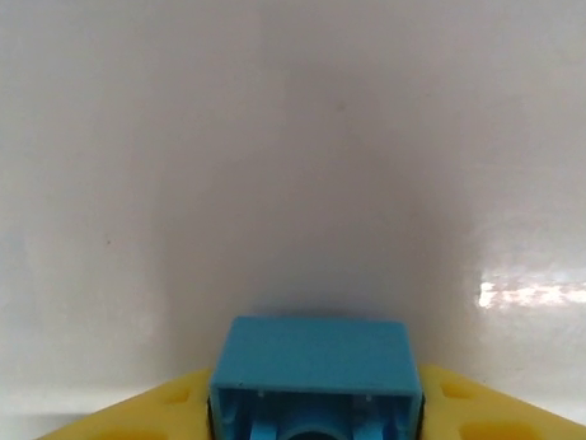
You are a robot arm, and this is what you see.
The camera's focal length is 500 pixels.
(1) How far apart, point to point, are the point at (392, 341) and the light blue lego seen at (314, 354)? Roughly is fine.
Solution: 13 mm
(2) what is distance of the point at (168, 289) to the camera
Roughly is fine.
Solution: 98 mm
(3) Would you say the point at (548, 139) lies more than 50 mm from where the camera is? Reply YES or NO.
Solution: YES
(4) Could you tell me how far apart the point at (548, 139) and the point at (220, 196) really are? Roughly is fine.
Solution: 58 mm
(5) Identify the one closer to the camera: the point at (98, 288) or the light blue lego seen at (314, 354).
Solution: the light blue lego seen at (314, 354)
